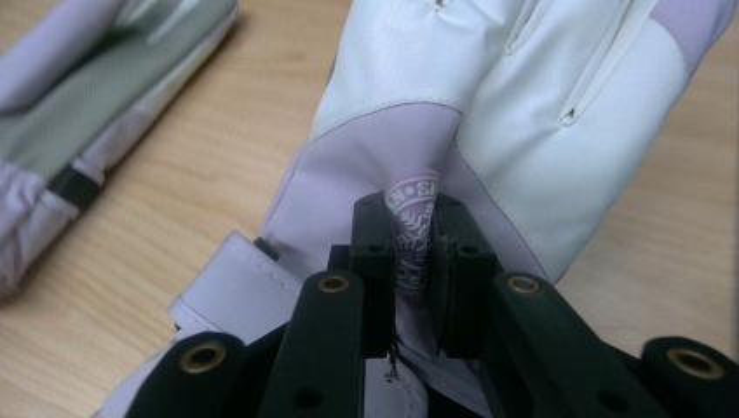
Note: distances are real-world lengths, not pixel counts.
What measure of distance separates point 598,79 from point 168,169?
0.200m

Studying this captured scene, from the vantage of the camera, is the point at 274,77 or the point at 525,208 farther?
the point at 274,77

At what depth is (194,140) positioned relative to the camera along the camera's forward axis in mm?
211

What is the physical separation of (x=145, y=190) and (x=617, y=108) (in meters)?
0.210

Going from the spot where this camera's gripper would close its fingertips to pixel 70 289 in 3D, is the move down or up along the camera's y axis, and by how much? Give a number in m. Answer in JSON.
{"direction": "down", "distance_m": 0.030}

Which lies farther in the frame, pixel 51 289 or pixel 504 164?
pixel 51 289

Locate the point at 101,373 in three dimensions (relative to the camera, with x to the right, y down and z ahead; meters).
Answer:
(-0.111, 0.069, 0.157)

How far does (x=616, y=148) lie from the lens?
9.5cm

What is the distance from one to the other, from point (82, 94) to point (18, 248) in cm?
8.3

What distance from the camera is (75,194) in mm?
184

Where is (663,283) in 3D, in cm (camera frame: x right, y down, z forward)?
(11.4, 2.8, 14.5)

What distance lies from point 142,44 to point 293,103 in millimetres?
98

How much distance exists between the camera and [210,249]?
0.178m

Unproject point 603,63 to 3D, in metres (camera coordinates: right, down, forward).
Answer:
(0.064, -0.040, 0.102)

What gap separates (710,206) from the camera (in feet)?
0.515

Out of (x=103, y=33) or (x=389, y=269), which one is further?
(x=103, y=33)

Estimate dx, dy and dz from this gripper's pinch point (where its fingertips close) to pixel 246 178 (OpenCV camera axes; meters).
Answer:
(-0.071, -0.024, 0.082)

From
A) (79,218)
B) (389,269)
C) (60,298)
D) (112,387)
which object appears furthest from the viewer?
(79,218)

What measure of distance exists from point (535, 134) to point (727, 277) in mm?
115

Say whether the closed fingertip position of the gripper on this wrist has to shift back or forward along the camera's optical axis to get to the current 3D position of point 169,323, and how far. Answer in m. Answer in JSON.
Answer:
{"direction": "forward", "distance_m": 0.051}

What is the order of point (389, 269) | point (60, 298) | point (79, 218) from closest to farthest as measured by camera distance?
point (389, 269) < point (60, 298) < point (79, 218)

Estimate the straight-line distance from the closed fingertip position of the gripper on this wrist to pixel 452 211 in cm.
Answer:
2.6

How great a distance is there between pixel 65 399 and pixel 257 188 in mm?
118

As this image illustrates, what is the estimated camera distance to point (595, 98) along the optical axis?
0.099 m

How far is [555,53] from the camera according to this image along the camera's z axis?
0.100 metres

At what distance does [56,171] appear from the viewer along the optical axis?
7.02 inches

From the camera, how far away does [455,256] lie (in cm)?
7.5
